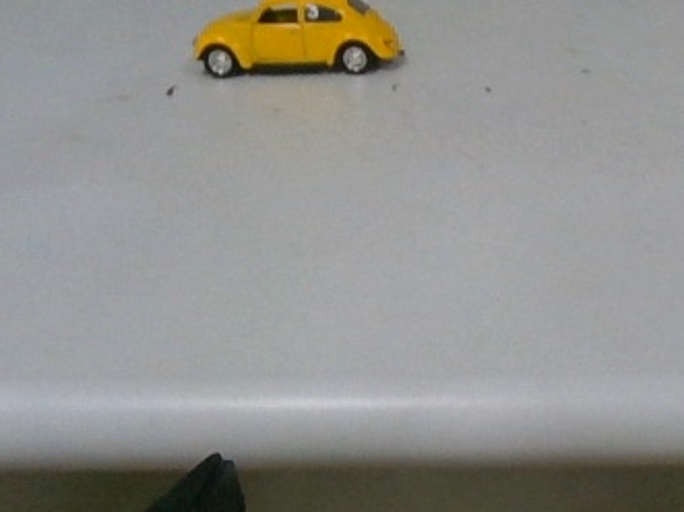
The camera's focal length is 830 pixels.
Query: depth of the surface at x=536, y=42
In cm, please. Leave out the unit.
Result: 52.2
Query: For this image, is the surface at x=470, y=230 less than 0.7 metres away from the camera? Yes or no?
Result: Yes.
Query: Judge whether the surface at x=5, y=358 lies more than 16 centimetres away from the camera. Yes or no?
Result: Yes.
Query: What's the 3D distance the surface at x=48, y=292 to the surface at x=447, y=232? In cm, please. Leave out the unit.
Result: 15.5
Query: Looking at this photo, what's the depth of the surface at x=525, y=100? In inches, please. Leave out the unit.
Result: 17.6
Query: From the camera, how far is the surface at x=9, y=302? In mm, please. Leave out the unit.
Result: 325
